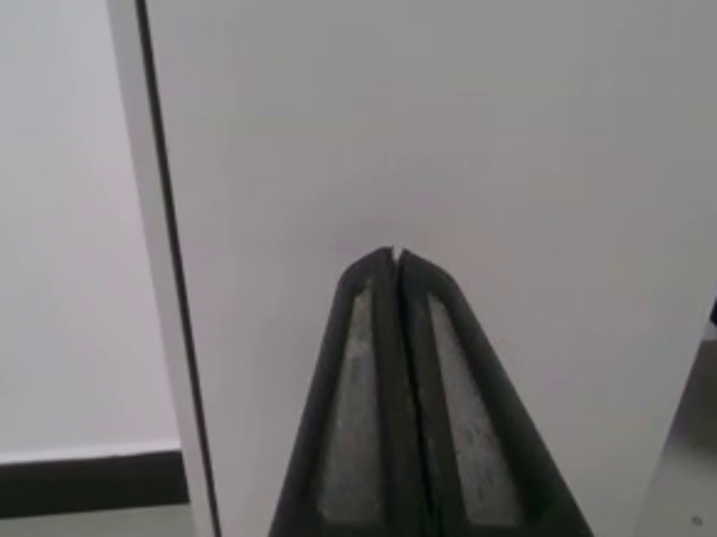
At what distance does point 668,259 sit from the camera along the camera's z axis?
341 mm

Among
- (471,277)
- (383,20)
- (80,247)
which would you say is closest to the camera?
(383,20)

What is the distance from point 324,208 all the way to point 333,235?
0.012m

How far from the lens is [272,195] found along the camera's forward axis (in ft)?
0.937

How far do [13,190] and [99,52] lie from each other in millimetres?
128

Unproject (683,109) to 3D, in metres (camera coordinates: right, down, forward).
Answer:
(0.118, -0.058, 0.300)

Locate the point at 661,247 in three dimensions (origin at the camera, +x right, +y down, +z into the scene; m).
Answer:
(0.124, -0.008, 0.335)

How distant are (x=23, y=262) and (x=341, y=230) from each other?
405mm

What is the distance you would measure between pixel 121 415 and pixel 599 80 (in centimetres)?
56.3

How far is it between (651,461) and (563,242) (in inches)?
6.35

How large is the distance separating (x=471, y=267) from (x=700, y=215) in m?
0.096

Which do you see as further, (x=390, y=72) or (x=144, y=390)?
(x=144, y=390)

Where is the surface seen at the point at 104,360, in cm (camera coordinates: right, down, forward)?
(-21.9, 8.0, 68.0)

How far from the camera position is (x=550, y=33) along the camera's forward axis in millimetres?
273

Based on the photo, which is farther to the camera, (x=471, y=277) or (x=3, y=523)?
(x=3, y=523)

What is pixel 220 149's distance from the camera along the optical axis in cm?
27.2

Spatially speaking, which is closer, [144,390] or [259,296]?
[259,296]

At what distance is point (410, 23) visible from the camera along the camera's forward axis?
26.1cm

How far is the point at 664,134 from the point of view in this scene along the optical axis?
0.997 ft

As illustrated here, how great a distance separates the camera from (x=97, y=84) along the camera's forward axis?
54.6cm

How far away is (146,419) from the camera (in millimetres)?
725

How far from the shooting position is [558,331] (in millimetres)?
352

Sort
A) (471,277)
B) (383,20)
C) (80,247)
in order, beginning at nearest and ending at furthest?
(383,20)
(471,277)
(80,247)
